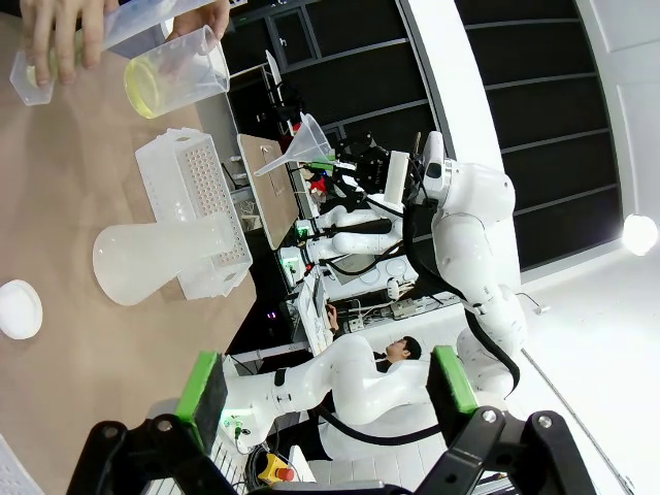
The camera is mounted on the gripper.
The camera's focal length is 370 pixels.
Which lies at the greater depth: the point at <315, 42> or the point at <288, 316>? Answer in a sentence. Ranking the point at <315, 42> and the point at <288, 316> by depth, the farther comes out as the point at <315, 42>.
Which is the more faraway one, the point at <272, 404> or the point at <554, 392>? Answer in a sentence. In this photo, of the point at <272, 404> and the point at <554, 392>, the more distant one is the point at <554, 392>.
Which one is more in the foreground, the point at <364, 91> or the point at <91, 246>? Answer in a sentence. Of the point at <364, 91> and the point at <91, 246>, nearest the camera position is the point at <91, 246>.
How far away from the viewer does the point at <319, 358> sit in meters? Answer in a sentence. In camera coordinates, the point at <319, 358> has a depth of 0.86 m.
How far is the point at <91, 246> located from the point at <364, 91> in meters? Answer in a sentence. The 3D distance between the point at <91, 246> and the point at <364, 91> comes to 4.44 m.
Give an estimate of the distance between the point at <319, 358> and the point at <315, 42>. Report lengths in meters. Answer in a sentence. The distance from the point at <319, 358> to the point at <315, 42> is 4.31 m.
